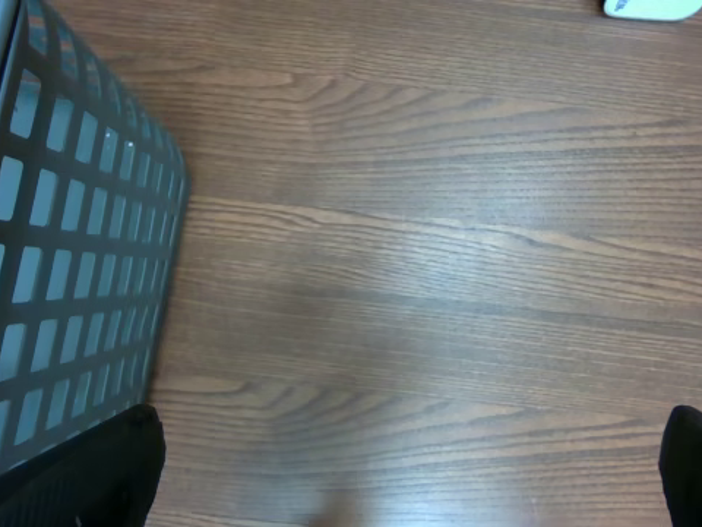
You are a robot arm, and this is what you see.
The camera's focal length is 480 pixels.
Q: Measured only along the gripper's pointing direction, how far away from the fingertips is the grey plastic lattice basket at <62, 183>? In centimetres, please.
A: 15.3
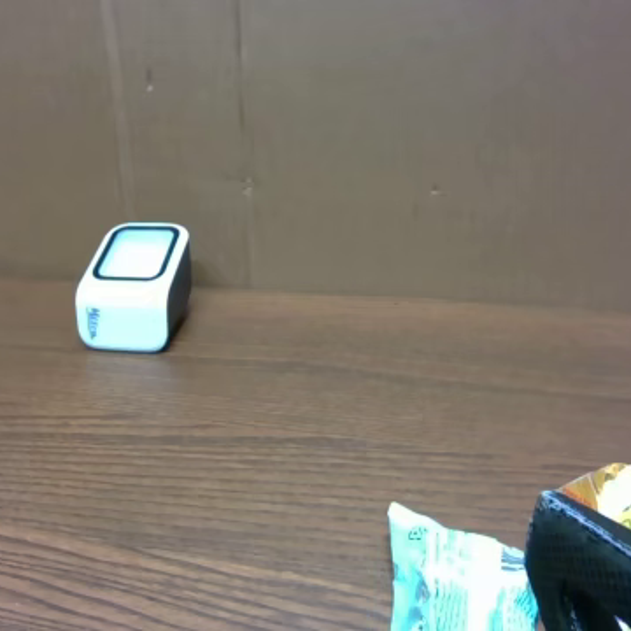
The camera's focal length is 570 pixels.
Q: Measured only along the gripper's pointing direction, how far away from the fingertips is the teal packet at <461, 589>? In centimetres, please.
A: 11.2
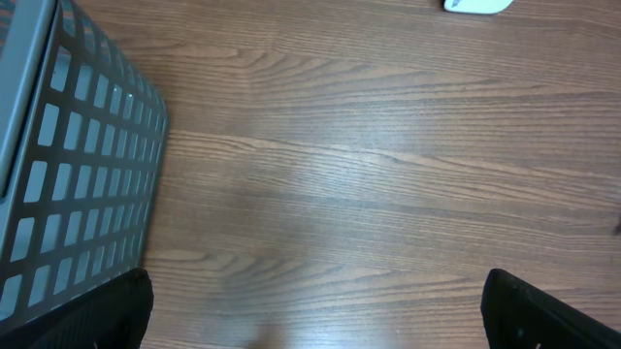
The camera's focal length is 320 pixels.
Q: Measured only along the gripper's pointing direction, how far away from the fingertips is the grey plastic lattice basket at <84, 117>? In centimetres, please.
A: 15.4
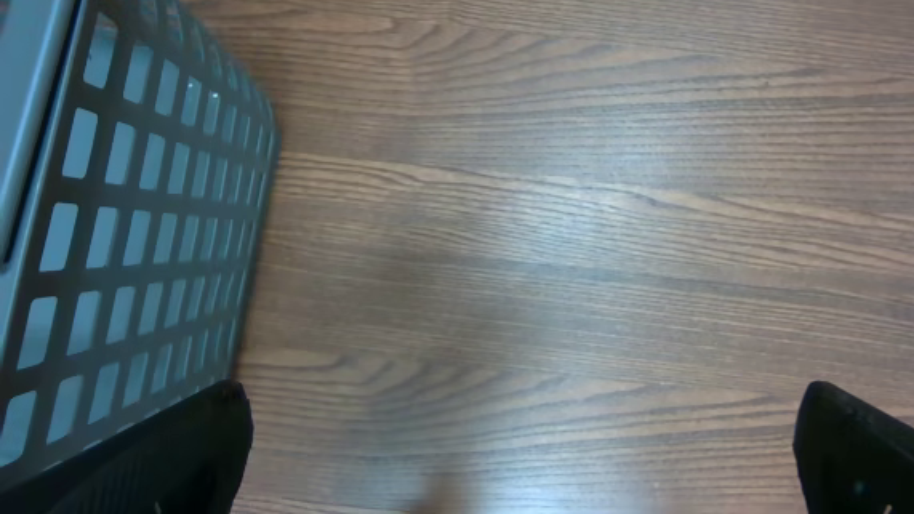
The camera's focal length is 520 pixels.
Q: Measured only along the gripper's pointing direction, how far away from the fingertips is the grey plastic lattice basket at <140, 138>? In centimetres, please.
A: 15.3
